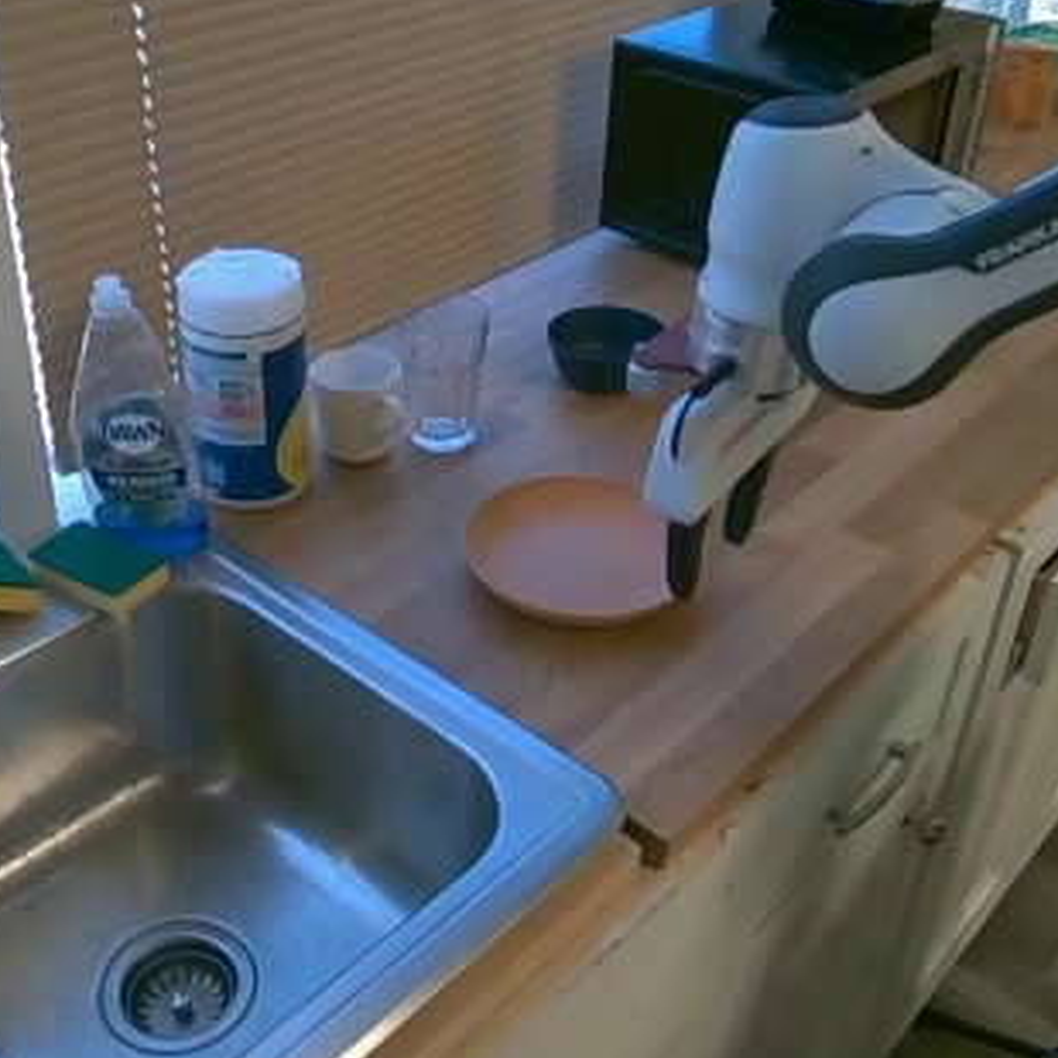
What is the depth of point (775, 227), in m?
0.830
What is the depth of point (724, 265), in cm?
86.8
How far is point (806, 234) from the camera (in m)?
0.829
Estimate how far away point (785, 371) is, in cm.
88.2
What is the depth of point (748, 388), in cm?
89.7
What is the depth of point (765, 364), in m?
0.878
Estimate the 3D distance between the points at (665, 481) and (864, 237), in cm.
20.8
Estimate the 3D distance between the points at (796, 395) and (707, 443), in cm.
14.2
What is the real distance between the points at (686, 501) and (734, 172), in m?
0.209
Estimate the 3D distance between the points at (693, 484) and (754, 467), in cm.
15.1
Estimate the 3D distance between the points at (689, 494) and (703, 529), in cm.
7.7
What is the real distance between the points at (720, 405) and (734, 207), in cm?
12.6
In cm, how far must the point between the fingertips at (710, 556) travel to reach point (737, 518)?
4.1
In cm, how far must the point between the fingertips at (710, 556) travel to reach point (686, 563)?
5.9
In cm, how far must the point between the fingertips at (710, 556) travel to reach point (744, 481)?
6.1
